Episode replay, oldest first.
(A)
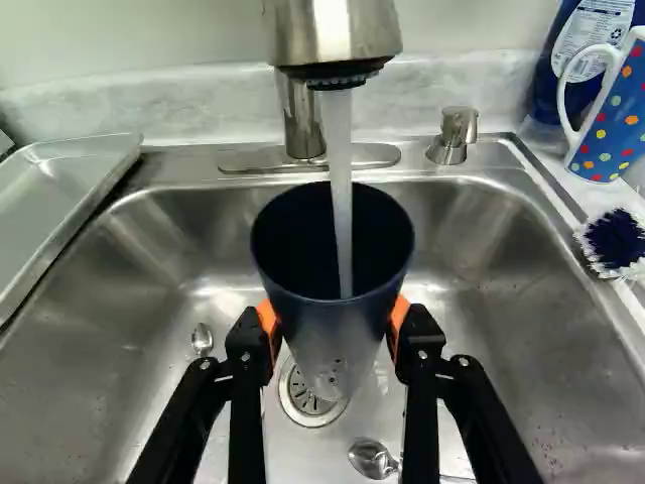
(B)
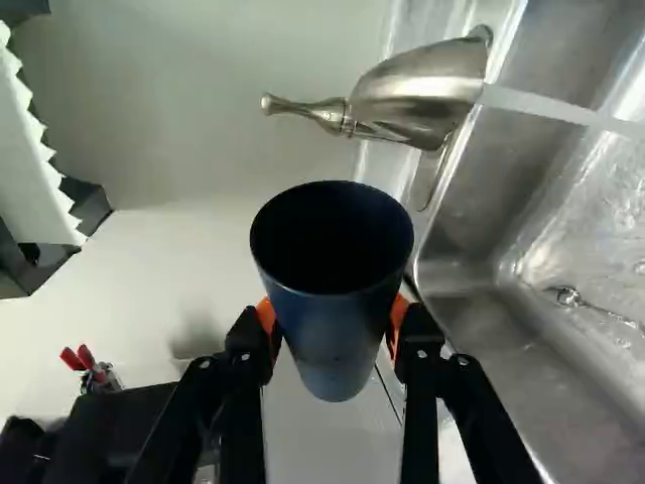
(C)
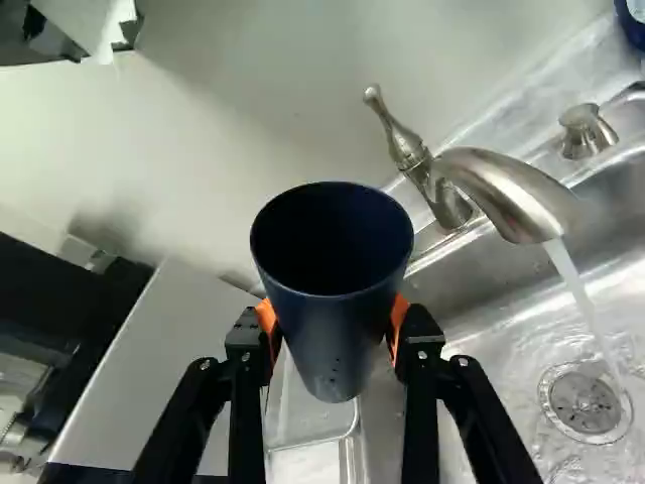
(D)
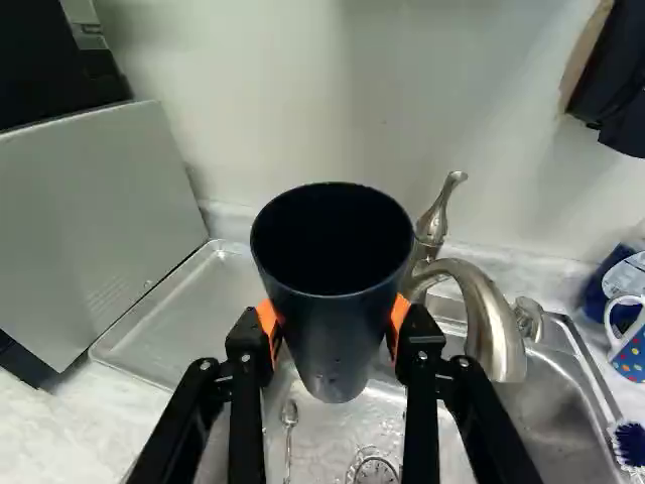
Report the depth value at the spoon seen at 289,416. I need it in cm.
49.5 centimetres
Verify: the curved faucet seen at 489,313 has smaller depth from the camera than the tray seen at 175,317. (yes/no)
yes
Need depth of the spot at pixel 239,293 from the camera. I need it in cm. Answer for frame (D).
49.2 centimetres
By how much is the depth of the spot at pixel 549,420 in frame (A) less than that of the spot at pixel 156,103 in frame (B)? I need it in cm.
10.3 centimetres
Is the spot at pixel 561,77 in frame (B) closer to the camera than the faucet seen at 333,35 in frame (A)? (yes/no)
no
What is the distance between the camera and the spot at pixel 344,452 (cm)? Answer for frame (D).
46.5 centimetres
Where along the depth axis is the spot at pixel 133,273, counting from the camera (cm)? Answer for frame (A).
34.3 centimetres
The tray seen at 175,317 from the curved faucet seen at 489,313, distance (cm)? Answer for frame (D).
49.5 centimetres
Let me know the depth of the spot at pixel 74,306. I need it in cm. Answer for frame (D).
33.4 centimetres
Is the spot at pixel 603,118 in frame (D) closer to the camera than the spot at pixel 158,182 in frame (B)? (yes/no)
yes
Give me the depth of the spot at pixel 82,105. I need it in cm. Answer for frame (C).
36.7 centimetres
